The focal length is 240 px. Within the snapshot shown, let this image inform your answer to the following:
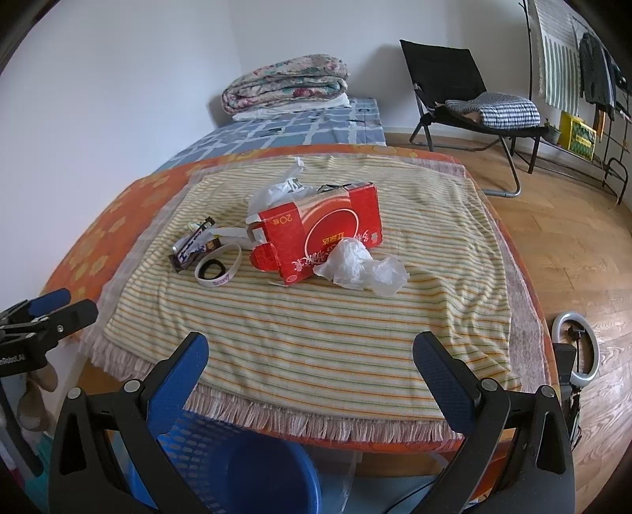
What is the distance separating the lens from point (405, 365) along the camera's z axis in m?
0.192

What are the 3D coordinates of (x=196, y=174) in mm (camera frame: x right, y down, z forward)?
(-297, -228, 549)

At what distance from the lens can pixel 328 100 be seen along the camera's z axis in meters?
1.105

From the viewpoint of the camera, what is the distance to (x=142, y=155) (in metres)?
0.813

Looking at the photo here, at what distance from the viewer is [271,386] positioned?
0.632 feet

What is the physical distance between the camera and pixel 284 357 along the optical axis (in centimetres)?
21.2

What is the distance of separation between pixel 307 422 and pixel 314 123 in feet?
3.331

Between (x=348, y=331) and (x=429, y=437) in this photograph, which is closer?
(x=429, y=437)

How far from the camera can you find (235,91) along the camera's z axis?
107.5cm

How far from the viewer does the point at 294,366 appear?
20.4 cm

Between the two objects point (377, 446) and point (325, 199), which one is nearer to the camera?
point (377, 446)

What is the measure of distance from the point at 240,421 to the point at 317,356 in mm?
94

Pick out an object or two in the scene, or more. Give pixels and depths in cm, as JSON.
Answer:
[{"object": "striped yellow towel", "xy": [316, 336], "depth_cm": 22.3}]

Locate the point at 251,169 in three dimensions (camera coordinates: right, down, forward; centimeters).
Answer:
(-13.1, -20.6, 49.6)

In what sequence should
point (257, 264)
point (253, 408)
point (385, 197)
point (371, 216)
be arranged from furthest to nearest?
point (385, 197), point (371, 216), point (257, 264), point (253, 408)

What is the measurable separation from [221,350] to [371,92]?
180.4 cm

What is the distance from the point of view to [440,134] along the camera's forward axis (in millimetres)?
1449

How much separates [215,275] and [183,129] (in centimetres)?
117.5
